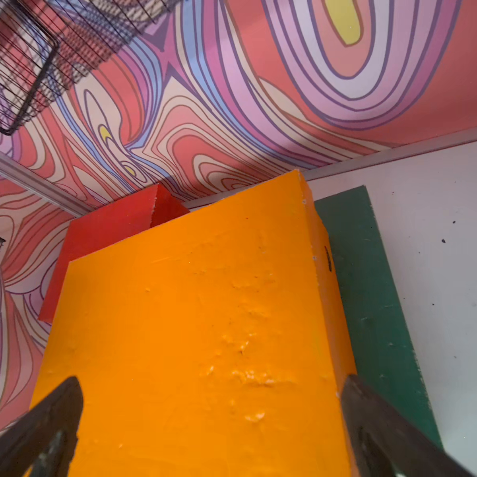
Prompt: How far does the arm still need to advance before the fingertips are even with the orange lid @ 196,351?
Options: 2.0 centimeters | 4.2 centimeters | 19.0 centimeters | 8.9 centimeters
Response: 8.9 centimeters

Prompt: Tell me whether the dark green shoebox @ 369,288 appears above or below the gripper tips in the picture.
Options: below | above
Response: above

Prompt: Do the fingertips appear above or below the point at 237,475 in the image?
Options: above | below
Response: above

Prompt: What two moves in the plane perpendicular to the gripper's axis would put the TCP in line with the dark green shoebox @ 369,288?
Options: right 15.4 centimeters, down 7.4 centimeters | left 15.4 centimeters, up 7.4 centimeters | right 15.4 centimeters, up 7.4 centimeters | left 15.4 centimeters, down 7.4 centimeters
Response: right 15.4 centimeters, down 7.4 centimeters

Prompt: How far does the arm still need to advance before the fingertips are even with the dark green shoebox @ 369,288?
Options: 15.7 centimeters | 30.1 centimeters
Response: 15.7 centimeters

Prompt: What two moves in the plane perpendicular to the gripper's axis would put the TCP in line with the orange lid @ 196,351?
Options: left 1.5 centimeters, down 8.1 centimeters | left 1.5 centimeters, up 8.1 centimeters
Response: left 1.5 centimeters, down 8.1 centimeters

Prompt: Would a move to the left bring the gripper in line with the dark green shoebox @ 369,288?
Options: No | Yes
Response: No

